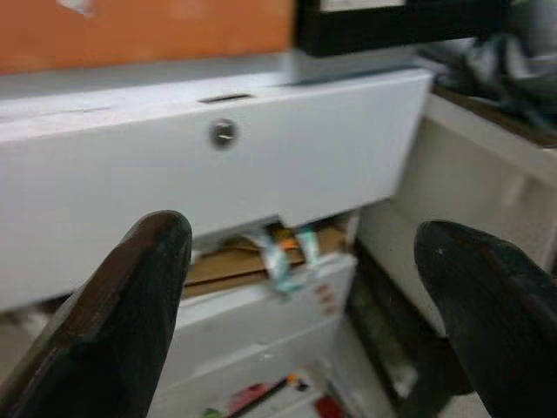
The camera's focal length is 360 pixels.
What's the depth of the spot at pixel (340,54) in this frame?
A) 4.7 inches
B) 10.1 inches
B)

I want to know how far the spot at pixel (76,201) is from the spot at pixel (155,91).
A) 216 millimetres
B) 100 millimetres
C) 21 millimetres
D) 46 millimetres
B)

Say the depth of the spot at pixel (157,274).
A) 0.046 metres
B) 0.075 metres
B)

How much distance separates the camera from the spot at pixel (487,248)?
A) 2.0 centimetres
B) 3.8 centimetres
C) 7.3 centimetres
C)

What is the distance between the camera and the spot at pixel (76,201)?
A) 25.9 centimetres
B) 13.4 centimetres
A)

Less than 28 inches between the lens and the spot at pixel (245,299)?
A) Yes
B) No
A)

